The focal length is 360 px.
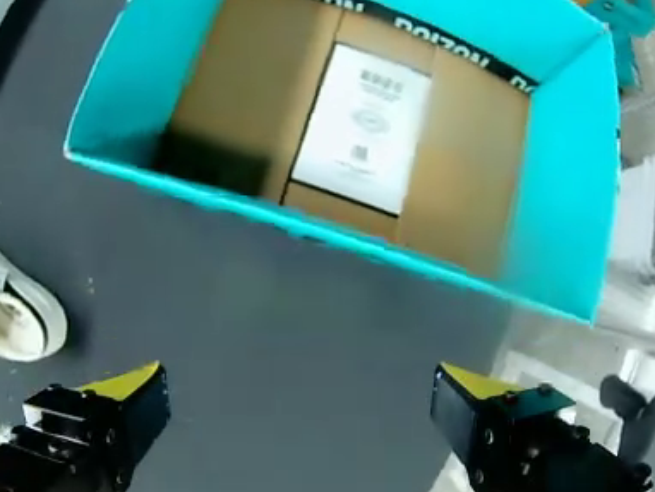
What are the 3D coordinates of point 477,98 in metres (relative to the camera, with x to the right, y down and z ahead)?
(0.174, -0.168, 0.367)

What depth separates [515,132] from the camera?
373mm

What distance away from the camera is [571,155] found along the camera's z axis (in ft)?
0.95

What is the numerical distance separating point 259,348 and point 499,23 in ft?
1.37

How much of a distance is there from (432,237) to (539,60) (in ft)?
0.79

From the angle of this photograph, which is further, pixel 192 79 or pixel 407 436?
pixel 407 436

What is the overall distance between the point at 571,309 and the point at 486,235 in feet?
0.46

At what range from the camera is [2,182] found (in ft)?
1.01

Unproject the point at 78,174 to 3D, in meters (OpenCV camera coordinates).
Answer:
(-0.271, -0.079, 0.323)

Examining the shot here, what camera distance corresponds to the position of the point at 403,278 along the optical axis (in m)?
0.36

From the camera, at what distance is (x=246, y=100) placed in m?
0.34

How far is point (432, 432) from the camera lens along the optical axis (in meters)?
0.37

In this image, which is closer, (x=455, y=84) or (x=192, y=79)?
(x=192, y=79)

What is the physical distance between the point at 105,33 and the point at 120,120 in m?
0.21

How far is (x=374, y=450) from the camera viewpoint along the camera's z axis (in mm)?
364

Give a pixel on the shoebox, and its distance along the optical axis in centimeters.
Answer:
(559, 216), 29.5 centimeters

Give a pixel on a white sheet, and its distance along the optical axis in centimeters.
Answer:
[360, 122], 35.6 centimeters

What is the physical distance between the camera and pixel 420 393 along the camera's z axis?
0.37 meters
